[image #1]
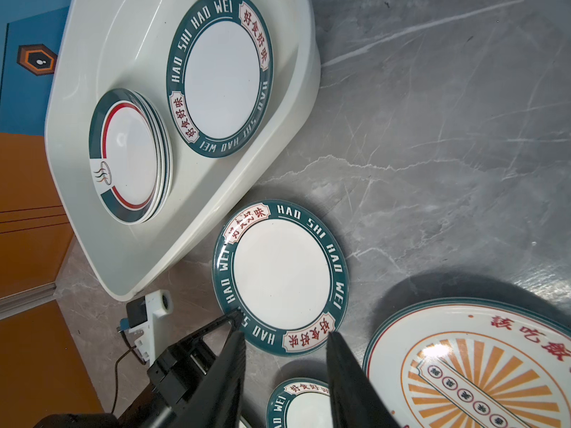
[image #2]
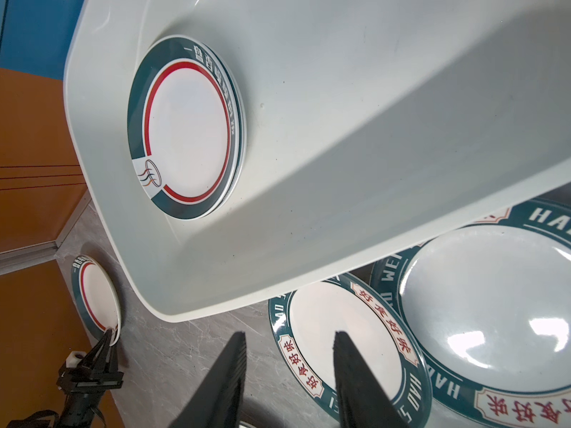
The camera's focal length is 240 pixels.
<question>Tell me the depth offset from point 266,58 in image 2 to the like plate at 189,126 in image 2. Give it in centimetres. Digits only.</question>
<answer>5</answer>
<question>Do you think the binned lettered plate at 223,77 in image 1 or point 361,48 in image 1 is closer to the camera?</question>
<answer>point 361,48 in image 1</answer>
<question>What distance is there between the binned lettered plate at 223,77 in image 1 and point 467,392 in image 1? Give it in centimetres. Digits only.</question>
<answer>41</answer>
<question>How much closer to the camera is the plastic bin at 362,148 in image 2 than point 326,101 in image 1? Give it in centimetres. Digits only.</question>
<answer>3</answer>
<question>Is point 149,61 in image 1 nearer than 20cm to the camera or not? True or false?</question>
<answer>False</answer>
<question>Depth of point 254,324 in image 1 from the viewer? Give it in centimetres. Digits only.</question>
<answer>33</answer>
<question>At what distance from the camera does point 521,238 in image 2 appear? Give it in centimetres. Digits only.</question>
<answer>17</answer>
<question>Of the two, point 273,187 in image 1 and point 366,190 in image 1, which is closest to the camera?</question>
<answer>point 366,190 in image 1</answer>
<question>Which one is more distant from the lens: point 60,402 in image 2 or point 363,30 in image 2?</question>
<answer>point 60,402 in image 2</answer>
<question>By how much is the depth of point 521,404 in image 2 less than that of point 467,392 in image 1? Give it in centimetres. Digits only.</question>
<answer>4</answer>
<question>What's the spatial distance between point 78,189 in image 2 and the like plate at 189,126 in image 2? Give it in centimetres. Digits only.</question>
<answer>43</answer>
